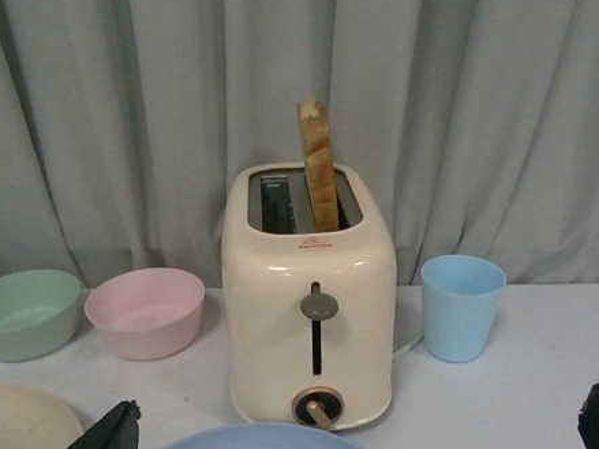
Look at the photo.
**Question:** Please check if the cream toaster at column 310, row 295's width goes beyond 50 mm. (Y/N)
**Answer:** Y

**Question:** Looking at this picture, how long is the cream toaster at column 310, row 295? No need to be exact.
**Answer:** Probably 0.18 m.

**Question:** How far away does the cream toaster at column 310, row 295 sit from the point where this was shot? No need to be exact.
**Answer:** Its depth is about 0.35 m.

